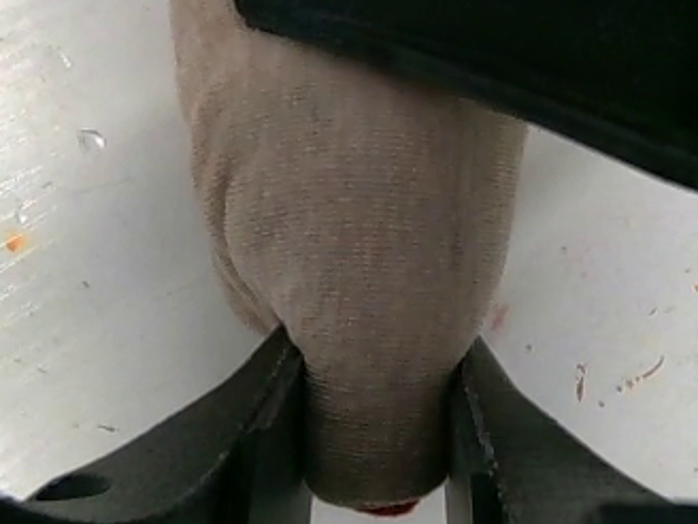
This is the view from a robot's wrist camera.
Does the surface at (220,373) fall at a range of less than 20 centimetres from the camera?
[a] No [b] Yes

b

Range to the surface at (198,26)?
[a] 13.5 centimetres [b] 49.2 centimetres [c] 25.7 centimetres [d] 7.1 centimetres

a

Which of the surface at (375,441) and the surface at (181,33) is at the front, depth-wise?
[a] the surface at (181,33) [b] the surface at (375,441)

b

